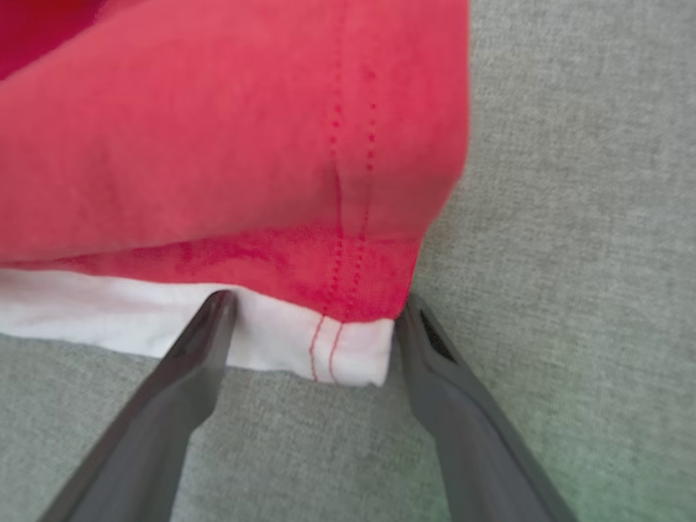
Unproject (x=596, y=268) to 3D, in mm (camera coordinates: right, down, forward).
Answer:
(52, 1, 90)

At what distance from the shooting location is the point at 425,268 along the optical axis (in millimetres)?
96

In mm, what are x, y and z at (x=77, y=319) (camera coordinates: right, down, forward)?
(-71, 16, 105)

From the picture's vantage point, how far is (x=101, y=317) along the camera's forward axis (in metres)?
0.10

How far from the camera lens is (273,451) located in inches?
3.64

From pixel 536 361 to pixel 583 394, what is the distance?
1.0 centimetres

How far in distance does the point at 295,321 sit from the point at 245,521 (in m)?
0.04

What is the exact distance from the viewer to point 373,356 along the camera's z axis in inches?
3.51

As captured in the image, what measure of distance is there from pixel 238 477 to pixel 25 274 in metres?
0.08

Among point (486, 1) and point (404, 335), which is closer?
point (404, 335)

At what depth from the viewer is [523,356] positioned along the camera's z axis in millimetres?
89

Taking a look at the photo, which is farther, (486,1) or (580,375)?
(486,1)

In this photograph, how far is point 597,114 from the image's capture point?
0.325 ft

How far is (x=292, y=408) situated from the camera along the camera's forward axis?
9.4 cm

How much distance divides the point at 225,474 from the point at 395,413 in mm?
41

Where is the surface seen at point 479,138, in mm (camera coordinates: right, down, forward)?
(32, -29, 102)

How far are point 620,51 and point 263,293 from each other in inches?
4.15

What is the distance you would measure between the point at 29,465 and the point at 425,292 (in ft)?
0.36

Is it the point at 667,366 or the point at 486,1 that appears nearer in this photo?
the point at 667,366

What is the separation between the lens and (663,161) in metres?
0.09

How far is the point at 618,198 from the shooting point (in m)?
0.09
